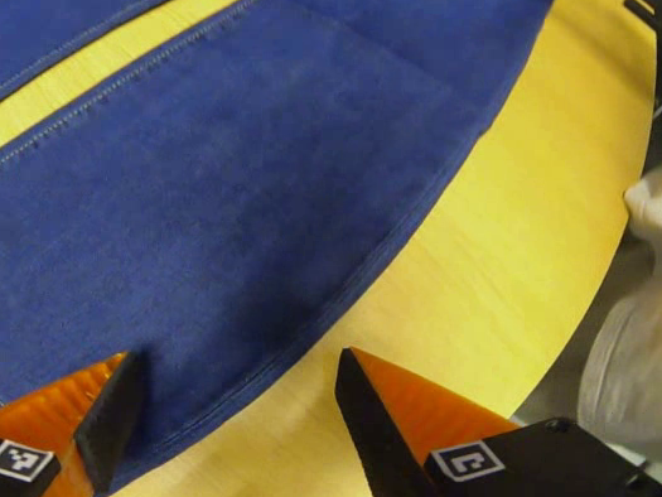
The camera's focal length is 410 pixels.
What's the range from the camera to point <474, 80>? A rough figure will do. Roughly 0.22 m from the viewpoint.
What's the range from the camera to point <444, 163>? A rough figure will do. Roughly 0.20 m from the viewpoint.
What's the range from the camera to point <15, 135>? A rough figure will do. Roughly 0.16 m from the viewpoint.
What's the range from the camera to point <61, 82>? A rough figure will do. Roughly 0.18 m from the viewpoint.
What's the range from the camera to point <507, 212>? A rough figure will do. Roughly 0.20 m from the viewpoint.
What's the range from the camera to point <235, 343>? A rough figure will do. Roughly 0.15 m from the viewpoint.
